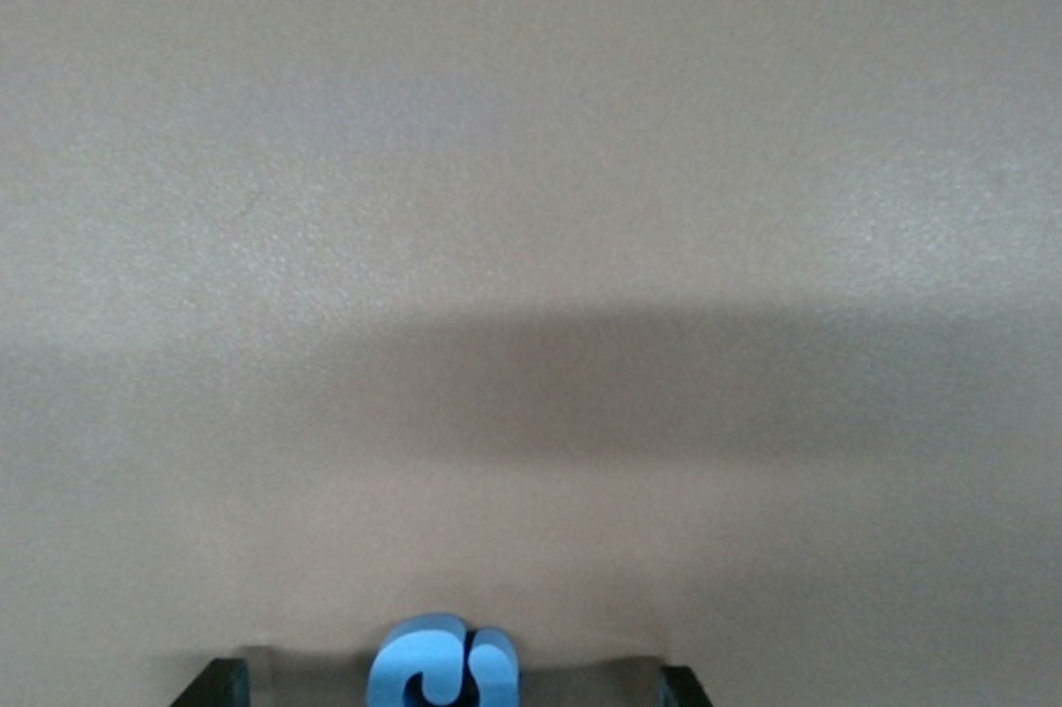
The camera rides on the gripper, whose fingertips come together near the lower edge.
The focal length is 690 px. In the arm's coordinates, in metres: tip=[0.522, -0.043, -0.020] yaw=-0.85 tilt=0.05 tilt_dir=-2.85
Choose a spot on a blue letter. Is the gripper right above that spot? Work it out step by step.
Blue letter: pixel (441, 691)
Spot straight below the gripper: (453, 697)
Offset right in the picture ~ -0.001 m
Offset up in the picture ~ 0.013 m
Picture right, in the arm's axes = (cos(yaw), sin(yaw)) = (cos(-0.85), sin(-0.85)) = (0.660, -0.751)
Picture up, in the arm's axes = (-sin(yaw), cos(yaw)) = (0.751, 0.660)
Move = offset right * picture right + offset up * picture up = -0.001 * (0.660, -0.751) + 0.013 * (0.751, 0.660) = (0.009, 0.009) m
New position = tip + move = (0.522, -0.043) + (0.009, 0.009) = (0.531, -0.034) m
Distance to move = sqrt(0.009**2 + 0.009**2) = 0.013 m
Lined up (within 0.02 m)? 0.013 < 0.02, so yes
